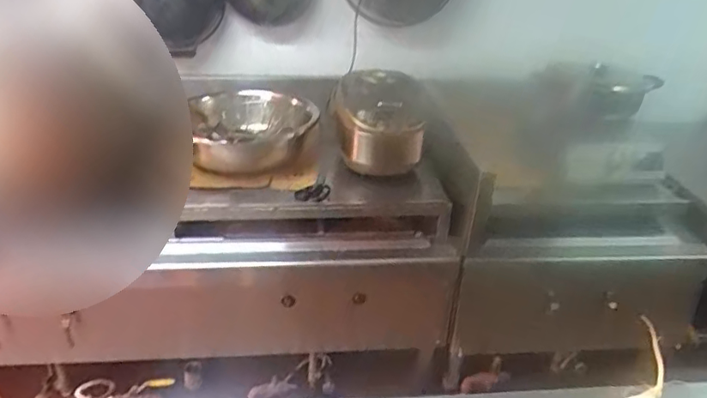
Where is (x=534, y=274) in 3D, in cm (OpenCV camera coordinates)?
(52.0, 21.9, 162.8)

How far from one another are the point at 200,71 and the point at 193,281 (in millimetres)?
747

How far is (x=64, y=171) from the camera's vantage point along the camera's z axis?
159.2cm

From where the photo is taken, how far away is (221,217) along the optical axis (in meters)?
1.50

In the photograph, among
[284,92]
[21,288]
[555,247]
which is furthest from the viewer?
[284,92]

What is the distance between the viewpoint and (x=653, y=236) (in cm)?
165.4

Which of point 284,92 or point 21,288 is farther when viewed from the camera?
point 284,92

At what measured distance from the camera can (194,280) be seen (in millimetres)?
1639

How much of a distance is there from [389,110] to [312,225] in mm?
374

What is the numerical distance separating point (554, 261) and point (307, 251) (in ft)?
2.33

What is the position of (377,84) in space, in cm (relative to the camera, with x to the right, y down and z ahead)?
(6.7, -32.5, 160.5)

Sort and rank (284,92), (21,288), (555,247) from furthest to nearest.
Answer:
(284,92) > (555,247) > (21,288)

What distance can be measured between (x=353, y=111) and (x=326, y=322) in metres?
0.59

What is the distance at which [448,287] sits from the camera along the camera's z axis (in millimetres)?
1491

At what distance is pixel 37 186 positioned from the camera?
5.130 ft

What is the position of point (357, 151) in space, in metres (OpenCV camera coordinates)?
(0.011, -0.133, 1.583)

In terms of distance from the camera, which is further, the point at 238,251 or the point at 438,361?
the point at 438,361

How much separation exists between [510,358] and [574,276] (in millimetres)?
305

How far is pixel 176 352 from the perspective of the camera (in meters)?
1.67

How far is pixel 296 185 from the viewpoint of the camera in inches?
61.34

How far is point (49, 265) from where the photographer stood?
1.48m

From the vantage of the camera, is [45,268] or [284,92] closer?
[45,268]

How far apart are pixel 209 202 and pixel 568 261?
101.9 cm
